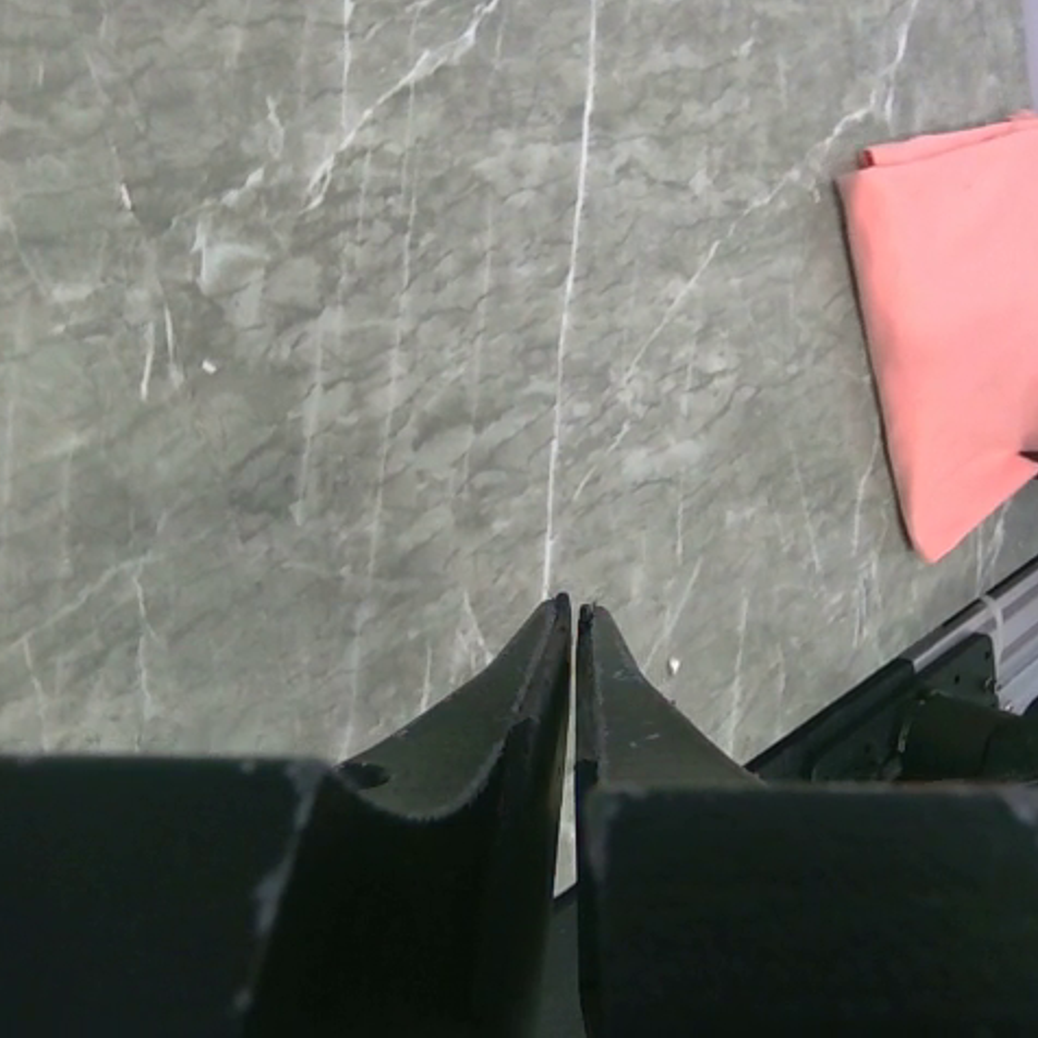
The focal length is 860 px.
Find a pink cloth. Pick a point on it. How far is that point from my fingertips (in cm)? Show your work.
Where the fingertips would meet: pixel (573, 622), depth ≈ 14.9 cm
Pink cloth: pixel (967, 221), depth ≈ 50.2 cm
Forward = object depth − fingertip depth = 50.2 − 14.9 = 35.3 cm
Right of the fingertips ≈ 21.9 cm
Down from the fingertips ≈ -19.5 cm
Total distance = √(forward² + right² + down²) = √(35.3² + 21.9² + (-19.5)²) = 45.9 cm
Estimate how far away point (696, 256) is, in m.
0.41
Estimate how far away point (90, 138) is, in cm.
25.5
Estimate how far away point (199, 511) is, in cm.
28.0
